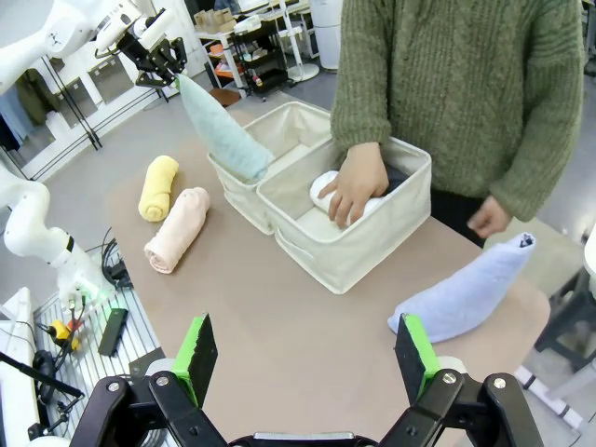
The point at (38,241) vs the point at (129,92): is the first one farther from the camera? -> nope
Say the depth of the point at (97,188). In m, please. No need to be exact. Number only. -> 2.9
Any idea how far the point at (35,308) is from the point at (97,188)? In m, please. No need to be exact. Number only. -> 2.3
